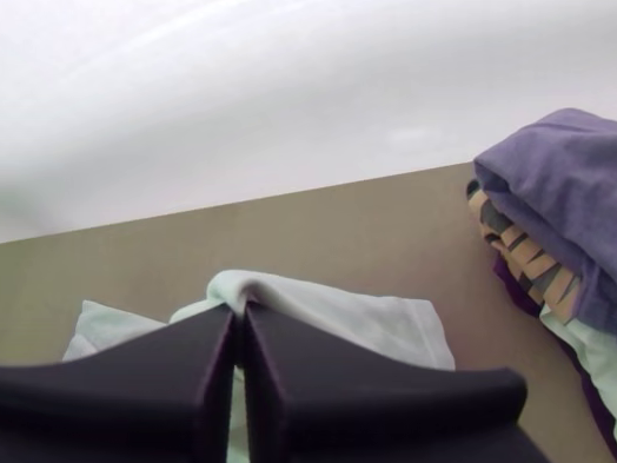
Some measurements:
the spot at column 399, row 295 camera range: 15.1 inches
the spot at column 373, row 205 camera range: 17.3 inches
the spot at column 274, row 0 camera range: 13.2 inches
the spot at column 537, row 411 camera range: 11.3 inches
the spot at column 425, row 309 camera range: 14.1 inches
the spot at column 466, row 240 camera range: 15.2 inches
